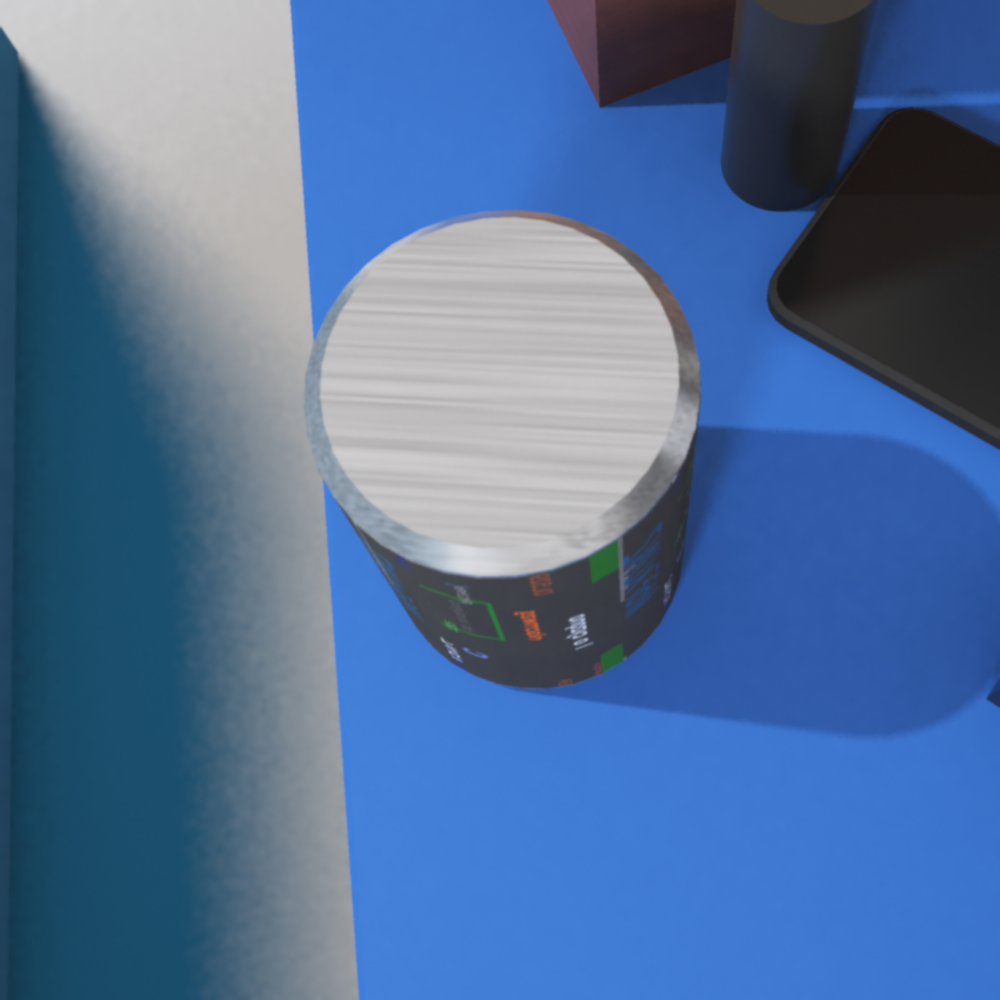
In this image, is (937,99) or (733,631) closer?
(733,631)

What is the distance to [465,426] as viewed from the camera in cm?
24.9

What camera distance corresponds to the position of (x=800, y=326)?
14.24 inches

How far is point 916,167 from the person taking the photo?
37.2 cm

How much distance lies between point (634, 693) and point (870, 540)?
0.071 m

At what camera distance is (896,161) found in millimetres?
373

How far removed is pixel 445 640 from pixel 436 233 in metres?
0.097

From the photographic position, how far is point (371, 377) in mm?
254

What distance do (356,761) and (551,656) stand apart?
0.217 ft

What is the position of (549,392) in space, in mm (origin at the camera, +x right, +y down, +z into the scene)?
(9, -20, 250)

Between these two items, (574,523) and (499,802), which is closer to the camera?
(574,523)

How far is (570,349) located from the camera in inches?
9.93

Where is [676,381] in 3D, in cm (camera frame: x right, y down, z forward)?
(3.2, -2.1, 24.8)

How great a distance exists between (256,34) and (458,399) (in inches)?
39.38

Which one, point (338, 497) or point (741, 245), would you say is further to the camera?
point (741, 245)

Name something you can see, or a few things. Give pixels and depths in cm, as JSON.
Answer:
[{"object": "can", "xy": [513, 439], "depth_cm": 24.8}]

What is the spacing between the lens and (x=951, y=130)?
1.229 feet

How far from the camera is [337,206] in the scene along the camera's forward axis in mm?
395
